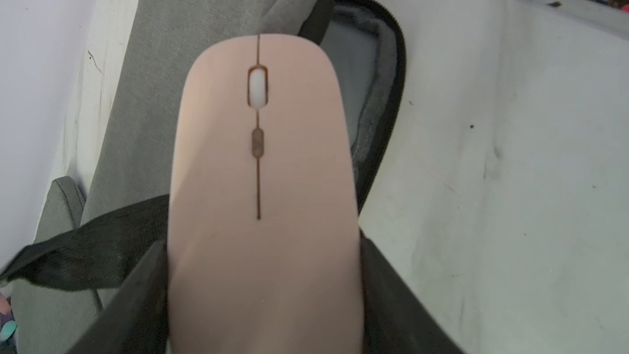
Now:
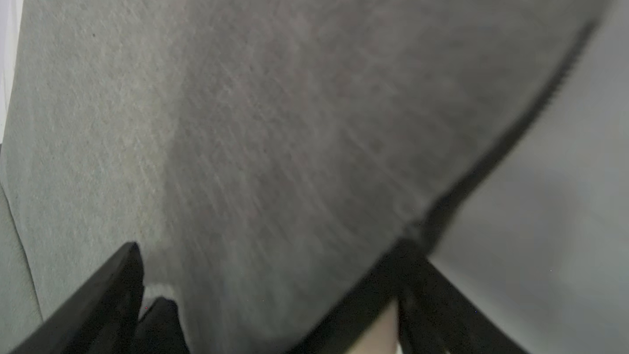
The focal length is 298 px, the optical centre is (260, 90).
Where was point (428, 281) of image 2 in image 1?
on the gripper
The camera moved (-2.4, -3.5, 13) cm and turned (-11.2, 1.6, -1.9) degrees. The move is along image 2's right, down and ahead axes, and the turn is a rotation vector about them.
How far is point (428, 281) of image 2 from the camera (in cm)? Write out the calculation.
Same point in image 1: it moves with the camera, so can't triangulate
Depth ~ 7.4 cm
